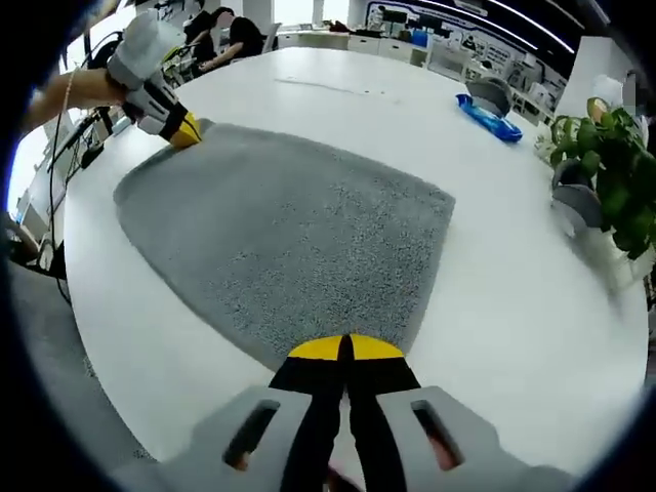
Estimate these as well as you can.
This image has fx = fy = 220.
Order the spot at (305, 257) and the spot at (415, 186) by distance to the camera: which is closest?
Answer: The spot at (305, 257) is closer to the camera.
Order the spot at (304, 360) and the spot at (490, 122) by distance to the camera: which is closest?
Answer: The spot at (304, 360) is closer to the camera.
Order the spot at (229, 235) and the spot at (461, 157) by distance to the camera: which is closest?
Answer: The spot at (229, 235) is closer to the camera.
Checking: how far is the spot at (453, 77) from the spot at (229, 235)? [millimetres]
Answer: Straight line: 2622 mm.
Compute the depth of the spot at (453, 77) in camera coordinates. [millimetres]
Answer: That's 1601 mm.
